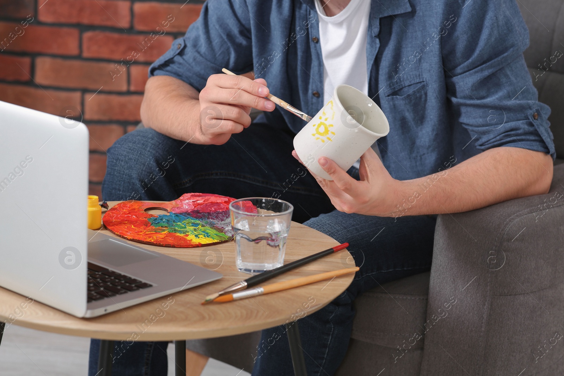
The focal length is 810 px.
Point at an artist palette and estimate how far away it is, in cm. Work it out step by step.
Location: (173, 220)
Opposite edges: (104, 222), (230, 219)
Span in the image = √((230 − 104)² + (222 − 219)²) = 126 px
True span ≈ 16.6 cm
Depth = focal length × true span / span in the image = 810 × 16.6 / 126 = 106.7 cm
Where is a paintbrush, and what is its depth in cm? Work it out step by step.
Location: (284, 284)
Opposite edges: (213, 300), (359, 267)
Span in the image = √((359 − 213)² + (300 − 267)²) = 150 px
True span ≈ 16.3 cm
Depth = focal length × true span / span in the image = 810 × 16.3 / 150 = 88.0 cm
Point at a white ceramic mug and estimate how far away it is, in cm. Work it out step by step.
Location: (341, 130)
Opposite edges: (303, 161), (375, 103)
Span in the image = √((375 − 303)² + (161 − 103)²) = 92 px
True span ≈ 11.1 cm
Depth = focal length × true span / span in the image = 810 × 11.1 / 92 = 97.7 cm
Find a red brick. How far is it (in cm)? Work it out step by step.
Location: (79, 74)
Opposite edges: (35, 68), (127, 80)
Span in the image = √((127 − 35)² + (80 − 68)²) = 93 px
True span ≈ 22.4 cm
Depth = focal length × true span / span in the image = 810 × 22.4 / 93 = 195.1 cm
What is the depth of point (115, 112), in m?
1.992
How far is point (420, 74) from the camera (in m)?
1.267
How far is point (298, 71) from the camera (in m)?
1.390
